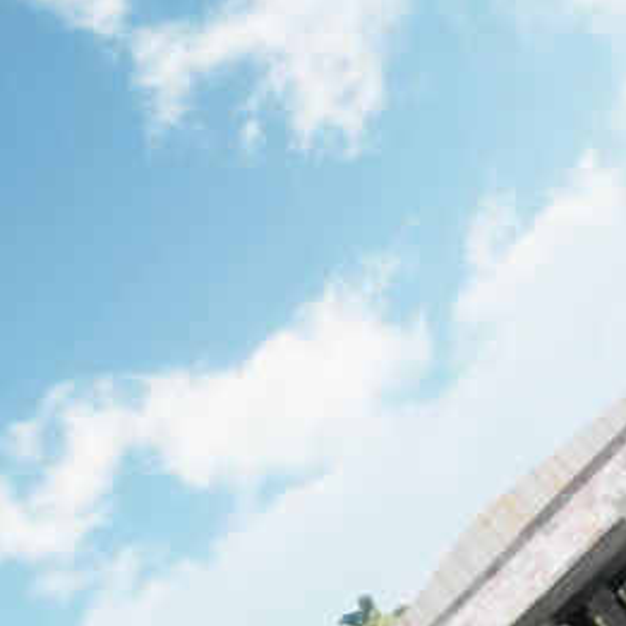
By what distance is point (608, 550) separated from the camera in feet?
57.1

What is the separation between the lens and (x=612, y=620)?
22.3 metres

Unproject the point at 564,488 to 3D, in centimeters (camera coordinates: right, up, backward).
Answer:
(452, -313, -1284)

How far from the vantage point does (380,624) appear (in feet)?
93.5

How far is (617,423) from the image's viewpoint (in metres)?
12.5

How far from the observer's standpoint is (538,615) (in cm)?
1811

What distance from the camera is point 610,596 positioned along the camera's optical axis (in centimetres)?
2260

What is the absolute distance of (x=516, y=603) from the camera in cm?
1316

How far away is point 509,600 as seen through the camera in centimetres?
1325

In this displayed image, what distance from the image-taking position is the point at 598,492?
12.7 metres
